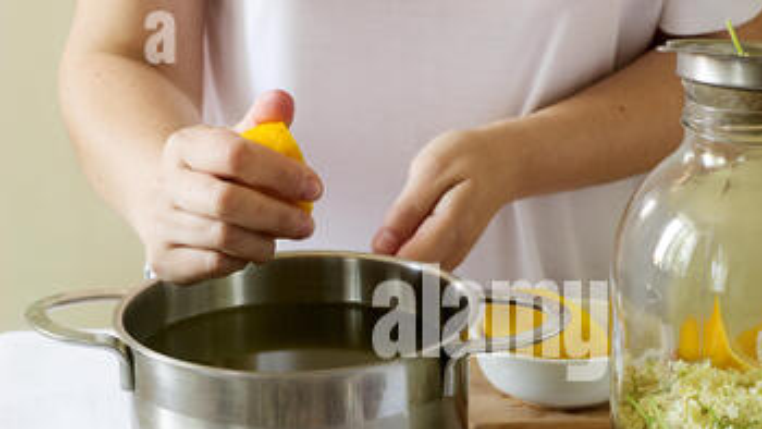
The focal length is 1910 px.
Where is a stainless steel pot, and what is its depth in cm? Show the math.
Location: (288, 410)
Edges: (31, 323), (562, 327)
Size in the image = √((562 - 31)² + (327 - 323)²) = 531 px
Physical size ≈ 27.5 cm
Distance from the camera = focal length × physical size / size in the image = 1910 × 27.5 / 531 = 98.9 cm
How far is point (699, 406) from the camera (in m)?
0.996
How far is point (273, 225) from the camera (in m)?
1.027
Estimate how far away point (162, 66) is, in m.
1.395
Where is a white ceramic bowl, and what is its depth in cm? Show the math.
Location: (551, 375)
Edges: (488, 380), (608, 369)
Size in the image = √((608 - 488)² + (380 - 369)²) = 121 px
Physical size ≈ 7.5 cm
Distance from the camera = focal length × physical size / size in the image = 1910 × 7.5 / 121 = 118.4 cm
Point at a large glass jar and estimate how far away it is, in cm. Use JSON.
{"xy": [760, 325], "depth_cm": 103.7}
